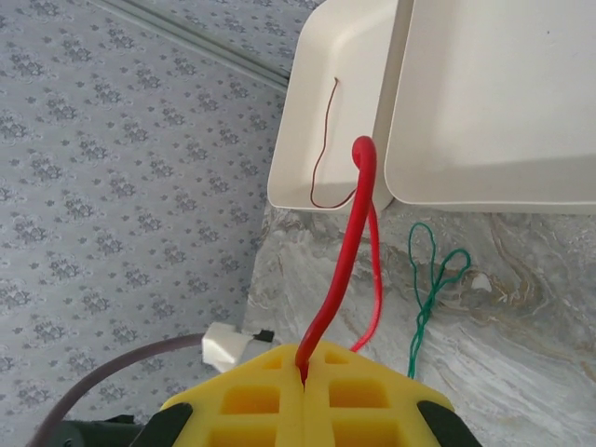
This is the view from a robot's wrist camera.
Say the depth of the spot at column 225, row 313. Maybe 845 millimetres.
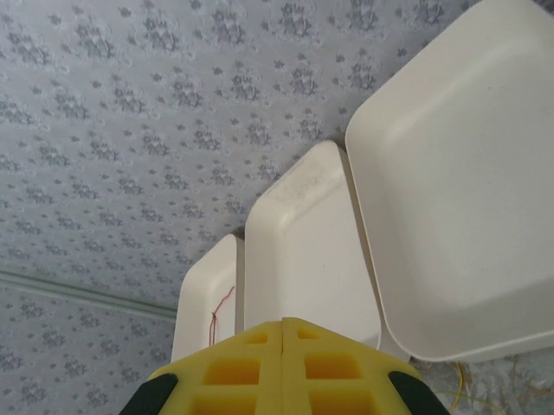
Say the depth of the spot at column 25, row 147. Maybe 547 millimetres.
